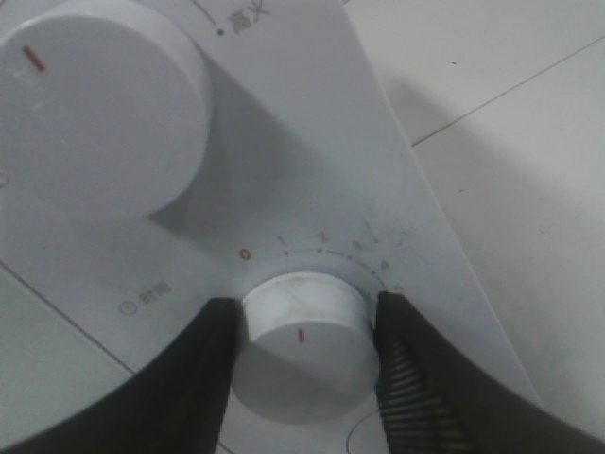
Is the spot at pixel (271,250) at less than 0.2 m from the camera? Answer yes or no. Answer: yes
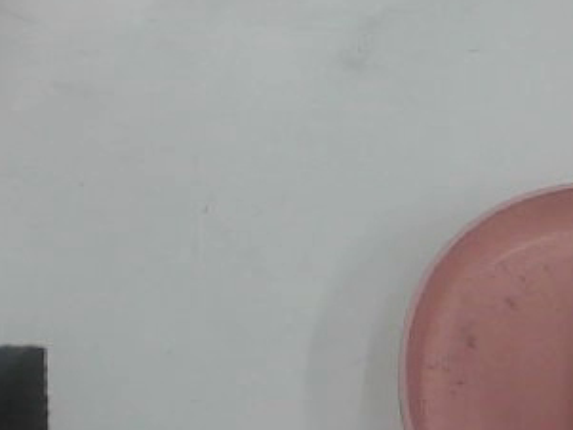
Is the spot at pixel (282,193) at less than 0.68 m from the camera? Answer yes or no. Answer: yes
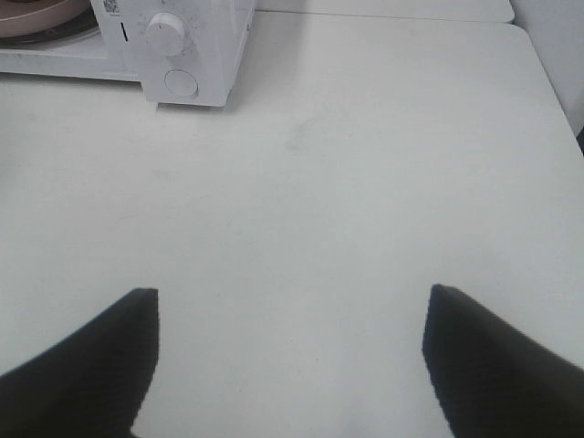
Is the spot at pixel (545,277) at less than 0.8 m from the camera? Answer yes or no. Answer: yes
